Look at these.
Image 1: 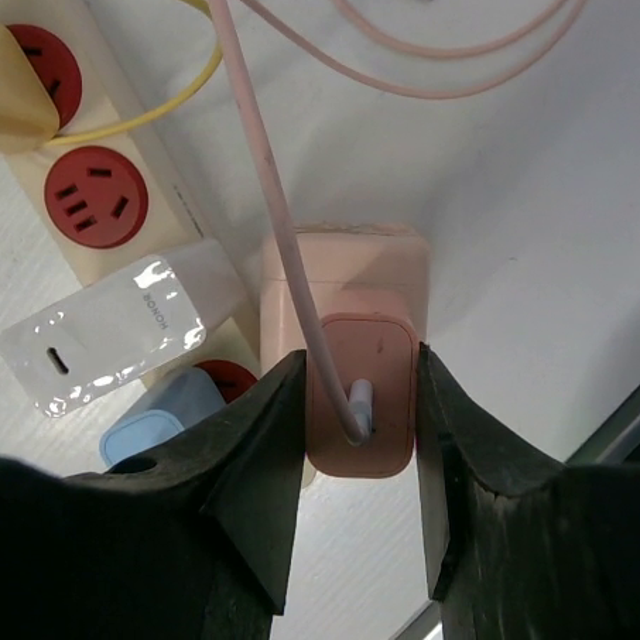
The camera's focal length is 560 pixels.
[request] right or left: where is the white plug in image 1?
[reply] left
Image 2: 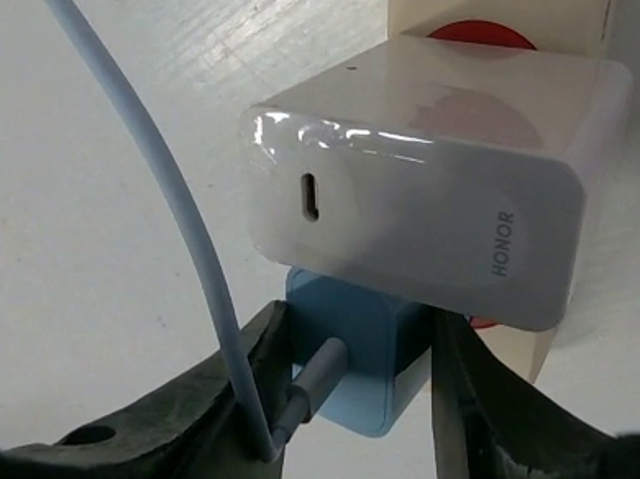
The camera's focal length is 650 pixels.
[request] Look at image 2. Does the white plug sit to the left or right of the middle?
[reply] right
